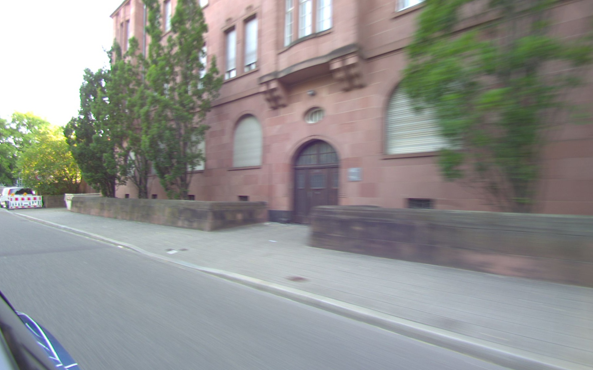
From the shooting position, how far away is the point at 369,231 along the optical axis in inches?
268

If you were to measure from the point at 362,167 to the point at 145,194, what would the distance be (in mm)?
12821

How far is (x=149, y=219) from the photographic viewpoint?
1385 centimetres

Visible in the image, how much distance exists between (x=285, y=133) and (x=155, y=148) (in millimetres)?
5670

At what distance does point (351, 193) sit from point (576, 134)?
5.81 m

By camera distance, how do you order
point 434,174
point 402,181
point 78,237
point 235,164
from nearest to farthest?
point 434,174
point 402,181
point 78,237
point 235,164

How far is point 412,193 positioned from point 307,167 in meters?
4.39

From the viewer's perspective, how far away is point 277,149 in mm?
12916

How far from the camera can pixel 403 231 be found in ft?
21.0

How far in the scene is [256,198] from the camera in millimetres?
13654

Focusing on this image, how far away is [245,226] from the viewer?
11988 millimetres

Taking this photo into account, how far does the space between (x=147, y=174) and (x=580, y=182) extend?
17804mm

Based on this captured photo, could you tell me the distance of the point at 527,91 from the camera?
15.2 ft

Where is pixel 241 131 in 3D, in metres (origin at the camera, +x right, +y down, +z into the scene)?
(-2.62, -2.50, 14.89)

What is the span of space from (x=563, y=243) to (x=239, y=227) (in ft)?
30.5

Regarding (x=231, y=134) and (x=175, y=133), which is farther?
(x=231, y=134)

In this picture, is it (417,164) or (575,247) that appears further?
(417,164)

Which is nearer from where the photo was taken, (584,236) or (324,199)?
(584,236)

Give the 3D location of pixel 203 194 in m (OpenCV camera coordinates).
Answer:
(-4.92, 0.48, 16.35)

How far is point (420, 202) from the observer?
30.5 feet

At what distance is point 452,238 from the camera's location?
573 cm

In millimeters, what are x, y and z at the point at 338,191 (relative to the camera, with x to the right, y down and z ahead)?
(1512, 208, 11277)

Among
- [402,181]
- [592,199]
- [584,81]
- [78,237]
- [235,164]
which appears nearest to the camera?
[584,81]
